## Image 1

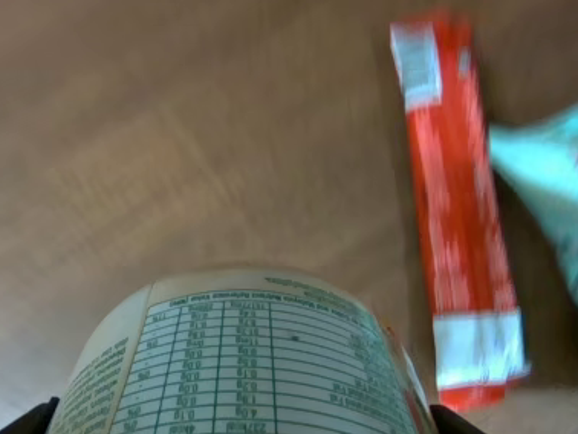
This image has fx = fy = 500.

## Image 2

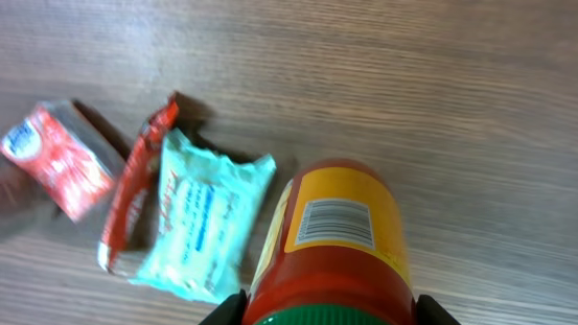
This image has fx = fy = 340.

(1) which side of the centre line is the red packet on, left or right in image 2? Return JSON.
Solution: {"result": "left"}
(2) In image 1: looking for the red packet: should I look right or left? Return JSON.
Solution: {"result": "right"}
